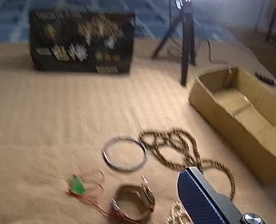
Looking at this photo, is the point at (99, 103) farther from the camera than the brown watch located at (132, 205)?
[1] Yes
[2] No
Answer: 1
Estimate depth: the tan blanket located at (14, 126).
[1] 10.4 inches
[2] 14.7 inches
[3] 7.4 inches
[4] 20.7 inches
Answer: 2
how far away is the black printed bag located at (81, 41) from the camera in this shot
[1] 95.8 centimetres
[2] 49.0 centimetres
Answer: 2
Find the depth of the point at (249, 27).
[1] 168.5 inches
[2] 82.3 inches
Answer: 2
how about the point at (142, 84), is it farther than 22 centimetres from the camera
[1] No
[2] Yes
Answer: 2
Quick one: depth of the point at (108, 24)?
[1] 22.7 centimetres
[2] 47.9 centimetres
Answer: 2
